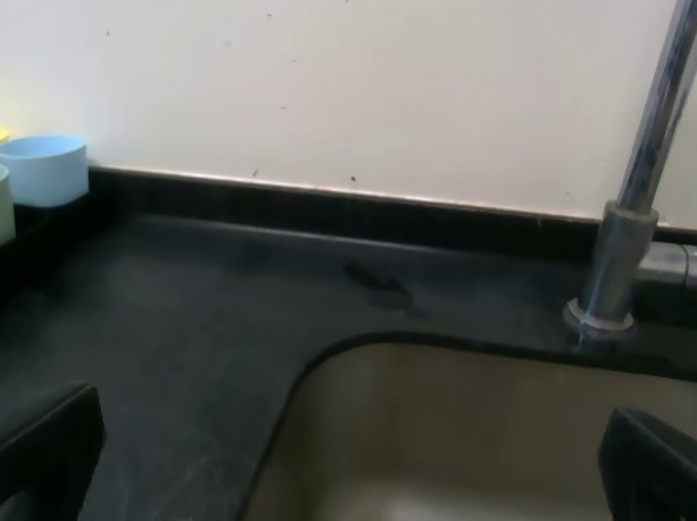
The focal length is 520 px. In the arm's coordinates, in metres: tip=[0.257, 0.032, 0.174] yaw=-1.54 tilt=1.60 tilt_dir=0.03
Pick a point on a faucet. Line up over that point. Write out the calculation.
Faucet: at (629, 258)
Going straight down, the gripper lands: below the image
Offset right in the image ≈ 0.202 m
Offset up in the image ≈ 0.265 m
Image right, in the arm's axes = (cos(yaw), sin(yaw)) = (cos(-1.54), sin(-1.54)) = (0.031, -1.000)
Image up, in the arm's axes = (-sin(yaw), cos(yaw)) = (1.000, 0.031)
Move = offset right * image right + offset up * image up = 0.202 * (0.031, -1.000) + 0.265 * (1.000, 0.031) = (0.271, -0.194) m
New position = tip + move = (0.257, 0.032) + (0.271, -0.194) = (0.528, -0.162) m
Distance to move = sqrt(0.271^2 + (-0.194)^2) = 0.333 m
Lined up before moving (within 0.02 m)? 0.333 >= 0.02, so no
